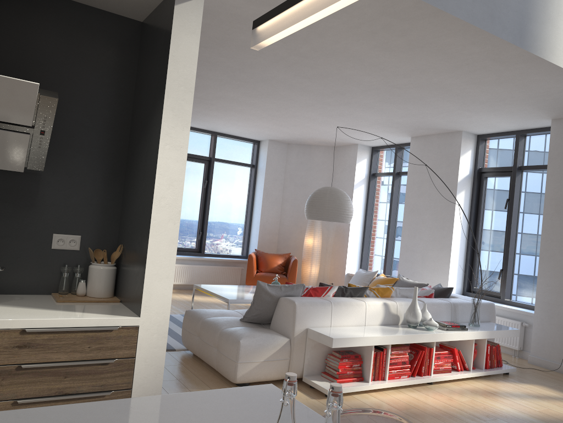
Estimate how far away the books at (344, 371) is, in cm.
430.0
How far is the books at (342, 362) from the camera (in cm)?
431.3
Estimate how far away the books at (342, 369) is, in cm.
431.2
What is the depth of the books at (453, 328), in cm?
497.0
